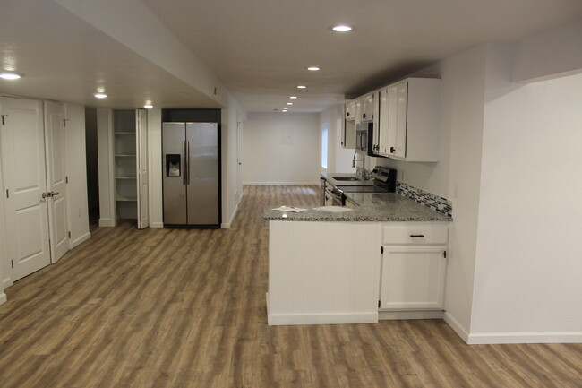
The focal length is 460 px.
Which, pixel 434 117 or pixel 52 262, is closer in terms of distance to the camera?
pixel 434 117

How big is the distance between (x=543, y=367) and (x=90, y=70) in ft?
11.9

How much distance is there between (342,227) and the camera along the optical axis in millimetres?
3795

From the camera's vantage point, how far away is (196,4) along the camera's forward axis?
7.84 feet

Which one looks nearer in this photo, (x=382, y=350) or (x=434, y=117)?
(x=382, y=350)

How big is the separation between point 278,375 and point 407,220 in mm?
1626

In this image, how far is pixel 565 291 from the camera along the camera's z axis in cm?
350

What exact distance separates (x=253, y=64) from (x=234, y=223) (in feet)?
13.7

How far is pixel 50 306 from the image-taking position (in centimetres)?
420

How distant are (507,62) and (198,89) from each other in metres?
2.60

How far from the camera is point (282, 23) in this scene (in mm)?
2754

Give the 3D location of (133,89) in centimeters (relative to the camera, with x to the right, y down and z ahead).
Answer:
(-146, -97, 426)

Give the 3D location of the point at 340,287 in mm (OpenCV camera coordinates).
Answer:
(415, 778, 3840)

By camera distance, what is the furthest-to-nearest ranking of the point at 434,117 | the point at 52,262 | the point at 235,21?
the point at 52,262 > the point at 434,117 > the point at 235,21

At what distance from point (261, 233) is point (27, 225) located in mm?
3363

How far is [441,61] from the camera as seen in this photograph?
405cm

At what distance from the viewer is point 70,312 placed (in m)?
4.07

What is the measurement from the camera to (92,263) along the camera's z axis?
560cm

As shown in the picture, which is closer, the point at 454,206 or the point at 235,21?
the point at 235,21

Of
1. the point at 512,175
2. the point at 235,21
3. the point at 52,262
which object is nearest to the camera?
the point at 235,21

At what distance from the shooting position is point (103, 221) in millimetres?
7781

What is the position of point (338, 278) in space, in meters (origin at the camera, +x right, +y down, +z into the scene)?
(0.39, 0.70, 3.83)

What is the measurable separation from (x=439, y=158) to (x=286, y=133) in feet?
32.6
